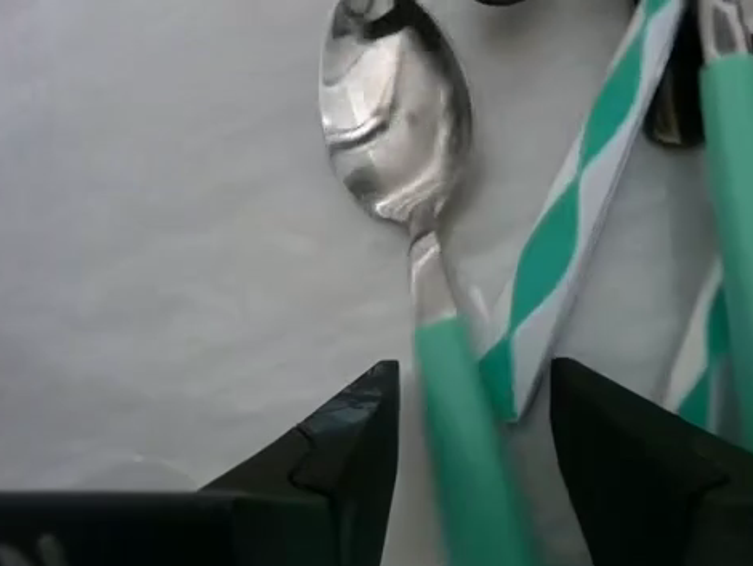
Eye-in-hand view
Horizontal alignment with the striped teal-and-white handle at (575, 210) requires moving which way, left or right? right
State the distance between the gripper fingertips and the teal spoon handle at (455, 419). approximately 1.2cm
